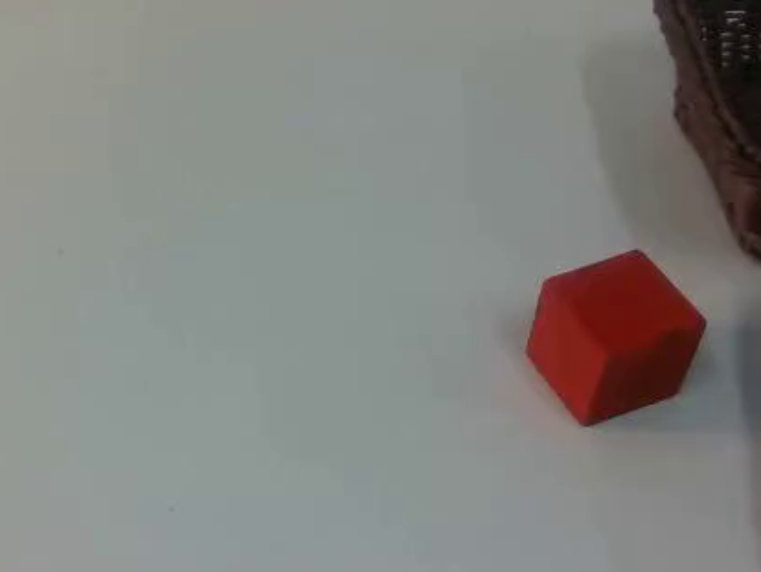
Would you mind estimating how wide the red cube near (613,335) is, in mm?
A gripper closing on the red cube near (613,335) needs an opening of about 73 millimeters.
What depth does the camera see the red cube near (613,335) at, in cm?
Seen from the camera, the red cube near (613,335) lies at a depth of 46.5 centimeters.
